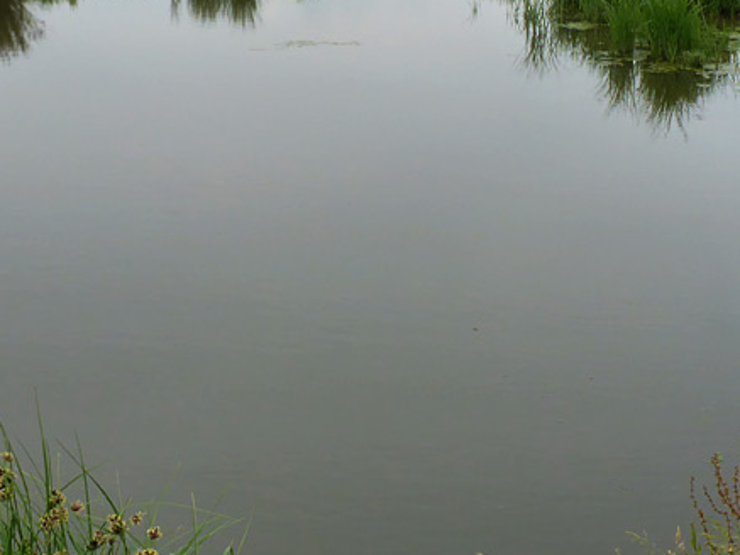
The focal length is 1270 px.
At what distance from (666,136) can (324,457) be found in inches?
181

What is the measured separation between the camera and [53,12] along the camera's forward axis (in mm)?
13073

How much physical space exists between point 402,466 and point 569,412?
2.08 ft

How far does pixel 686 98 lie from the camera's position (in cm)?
887

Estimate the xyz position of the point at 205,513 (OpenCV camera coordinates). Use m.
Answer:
(-0.45, 0.66, 3.66)

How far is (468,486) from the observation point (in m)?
3.75

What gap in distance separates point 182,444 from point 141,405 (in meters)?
0.33

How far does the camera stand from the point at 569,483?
146 inches

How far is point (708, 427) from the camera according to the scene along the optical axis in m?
3.99

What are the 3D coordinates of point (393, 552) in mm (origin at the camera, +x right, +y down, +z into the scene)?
(70, 735, 3455)

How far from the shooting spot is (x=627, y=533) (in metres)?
3.42

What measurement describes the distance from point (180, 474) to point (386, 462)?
2.00 ft

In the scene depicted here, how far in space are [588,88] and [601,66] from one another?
889 millimetres

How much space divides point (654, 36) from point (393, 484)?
283 inches

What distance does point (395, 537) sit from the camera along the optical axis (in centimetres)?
352

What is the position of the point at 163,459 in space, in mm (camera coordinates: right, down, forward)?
(-617, 548, 3973)

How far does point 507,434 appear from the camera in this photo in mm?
4036

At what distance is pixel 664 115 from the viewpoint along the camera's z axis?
836 cm
